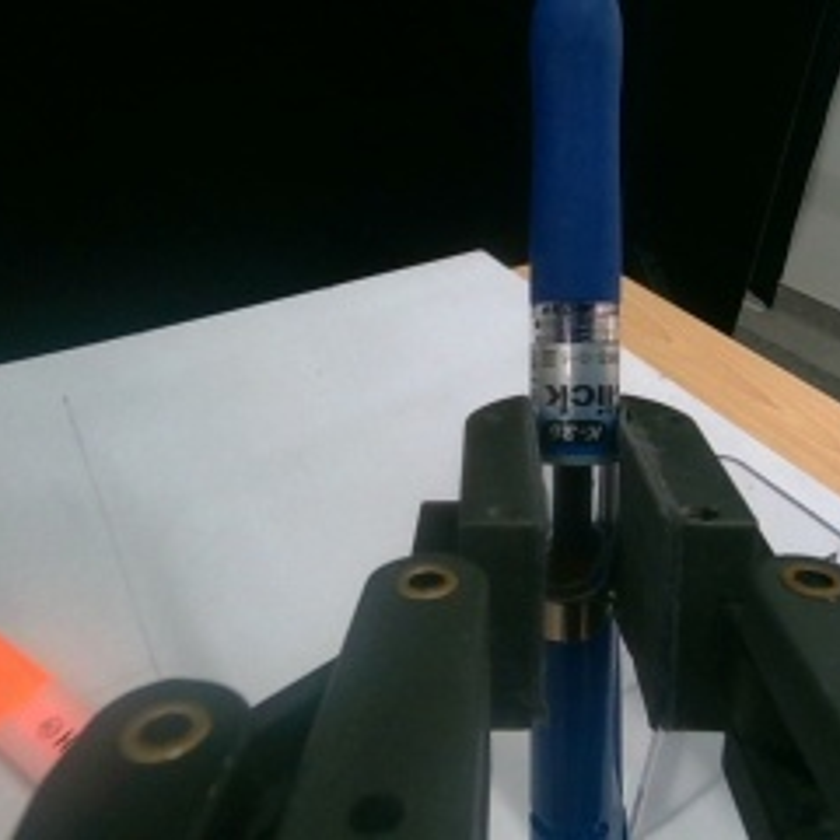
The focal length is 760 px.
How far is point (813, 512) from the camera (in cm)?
35.9
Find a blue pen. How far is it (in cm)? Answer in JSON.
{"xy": [586, 628], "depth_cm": 9.7}
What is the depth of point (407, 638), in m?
0.06
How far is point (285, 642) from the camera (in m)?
0.29
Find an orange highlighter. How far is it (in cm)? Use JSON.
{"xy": [5, 694], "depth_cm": 24.9}
